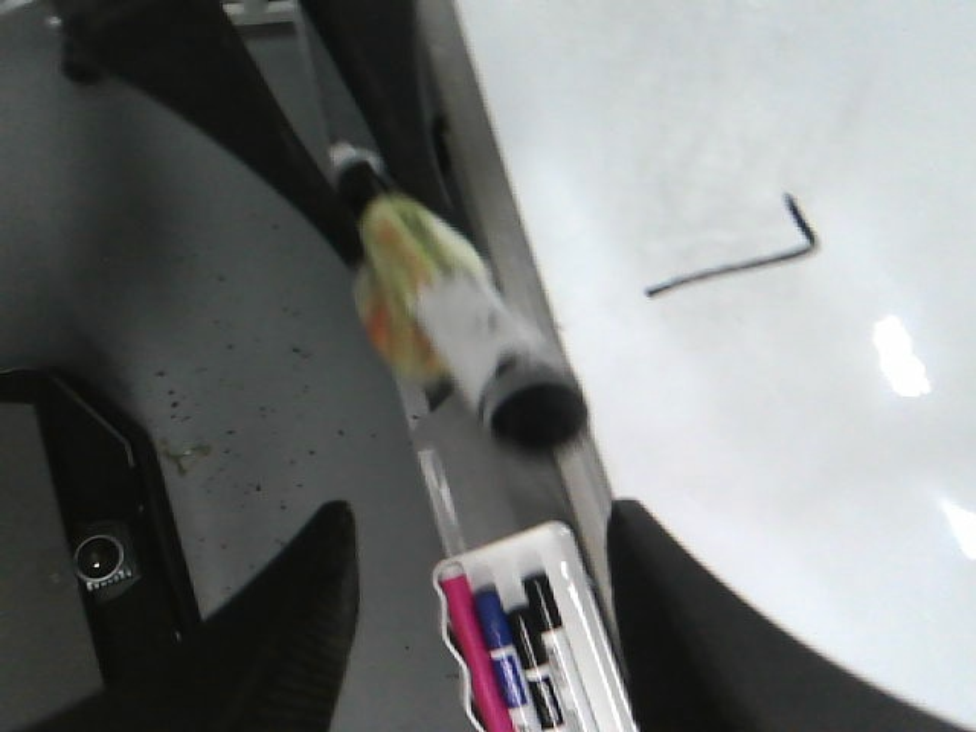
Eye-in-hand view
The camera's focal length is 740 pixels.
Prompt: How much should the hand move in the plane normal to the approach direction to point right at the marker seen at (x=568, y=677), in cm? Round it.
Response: right by 4 / down by 25

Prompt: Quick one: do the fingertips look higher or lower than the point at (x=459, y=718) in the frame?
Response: higher

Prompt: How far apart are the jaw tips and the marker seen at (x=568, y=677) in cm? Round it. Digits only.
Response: 34

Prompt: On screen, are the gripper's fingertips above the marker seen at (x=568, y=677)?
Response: yes

